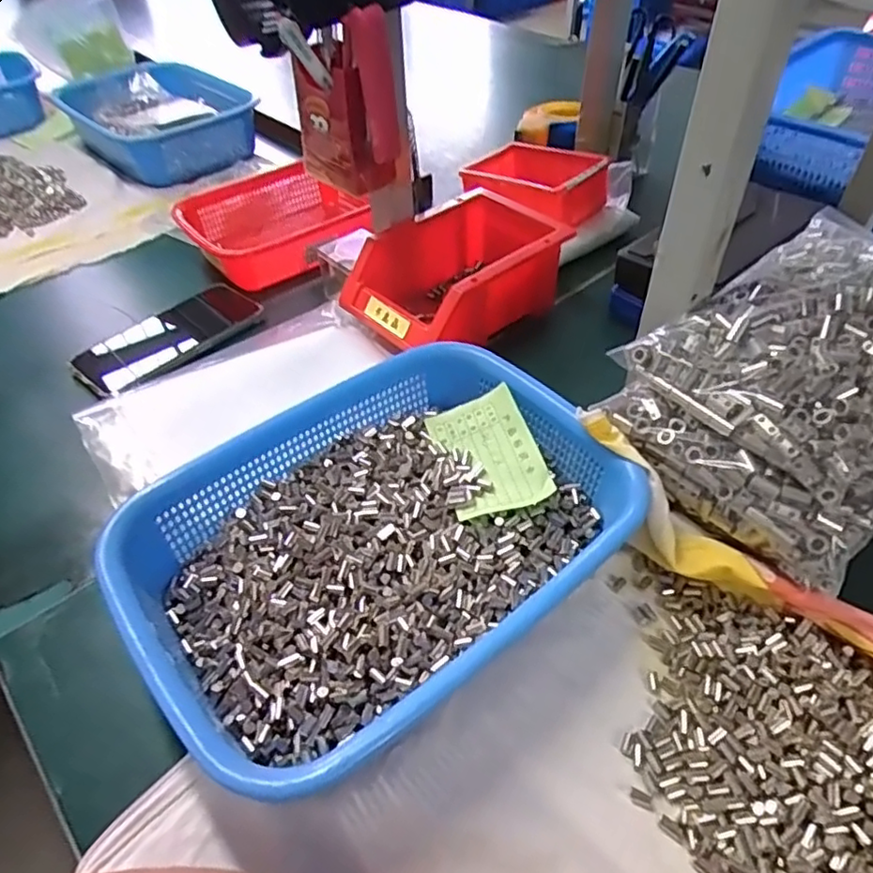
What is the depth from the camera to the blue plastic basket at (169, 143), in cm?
89.3
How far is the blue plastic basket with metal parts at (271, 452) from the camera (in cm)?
39.3
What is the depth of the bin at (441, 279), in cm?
59.0
